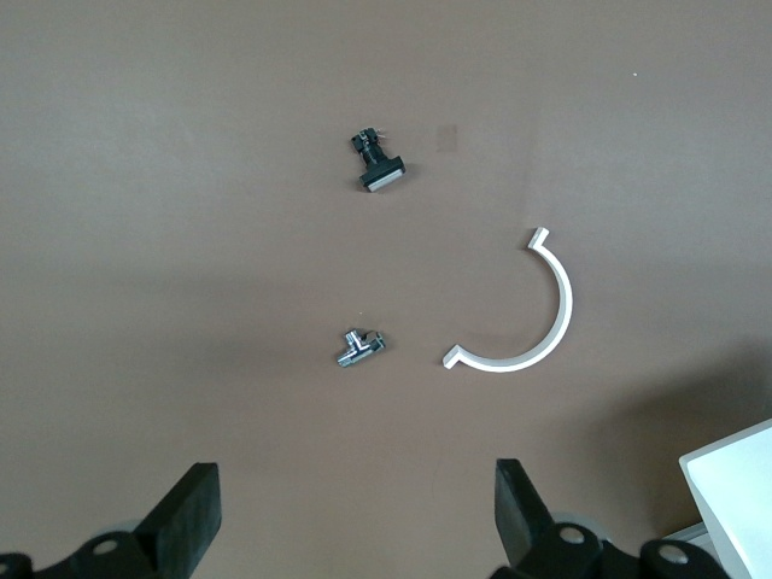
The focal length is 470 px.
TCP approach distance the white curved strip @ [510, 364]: 38.3 cm
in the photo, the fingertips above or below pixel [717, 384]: below
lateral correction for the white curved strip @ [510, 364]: right
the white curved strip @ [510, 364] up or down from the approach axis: down
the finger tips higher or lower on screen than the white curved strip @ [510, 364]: lower
